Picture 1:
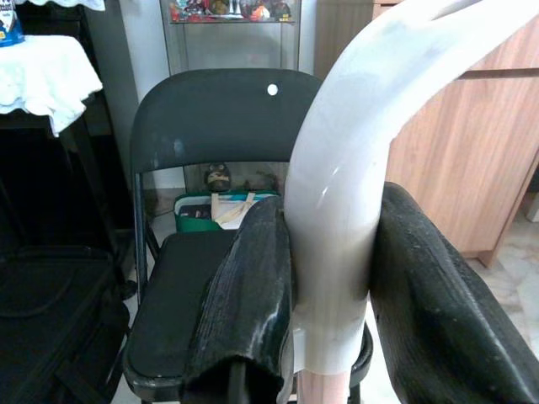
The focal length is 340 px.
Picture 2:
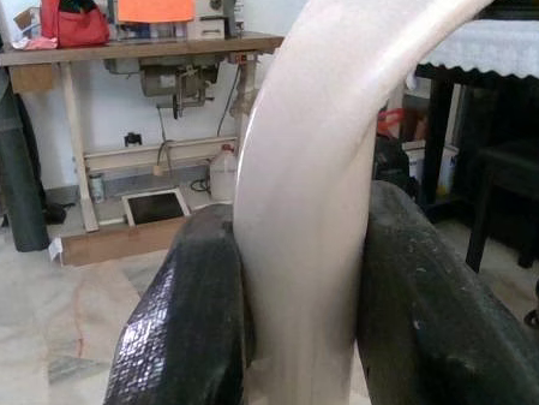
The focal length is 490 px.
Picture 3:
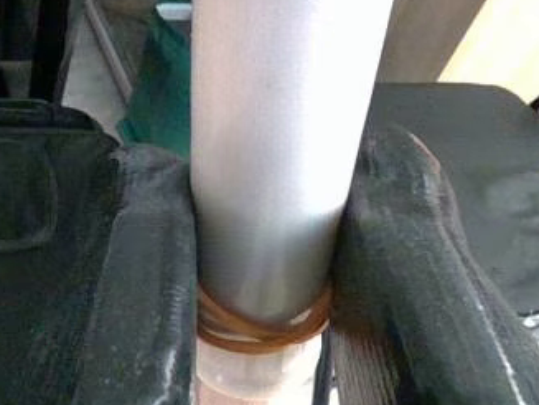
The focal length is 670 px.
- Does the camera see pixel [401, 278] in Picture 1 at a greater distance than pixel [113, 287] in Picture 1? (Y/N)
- N
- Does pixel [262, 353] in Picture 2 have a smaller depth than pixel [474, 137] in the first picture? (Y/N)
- Y
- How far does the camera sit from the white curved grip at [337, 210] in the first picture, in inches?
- 2.7 inches
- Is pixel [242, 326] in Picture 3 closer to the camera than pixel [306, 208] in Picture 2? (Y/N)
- N
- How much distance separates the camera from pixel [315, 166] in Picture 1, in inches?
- 2.7 inches
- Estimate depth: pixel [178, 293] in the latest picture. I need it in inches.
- 2.8 inches
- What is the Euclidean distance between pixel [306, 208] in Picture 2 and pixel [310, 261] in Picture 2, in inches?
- 0.3 inches
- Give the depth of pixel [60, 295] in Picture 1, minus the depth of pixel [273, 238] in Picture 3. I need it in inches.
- 29.3 inches
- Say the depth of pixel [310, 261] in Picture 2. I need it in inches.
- 2.8 inches
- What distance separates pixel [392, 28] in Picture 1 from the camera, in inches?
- 2.4 inches
